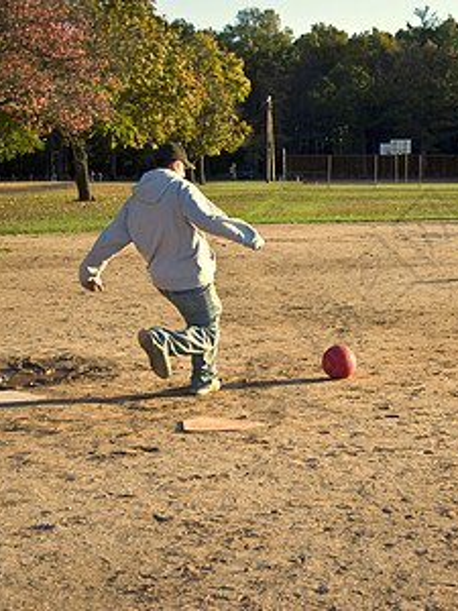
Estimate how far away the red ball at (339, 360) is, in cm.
774.6
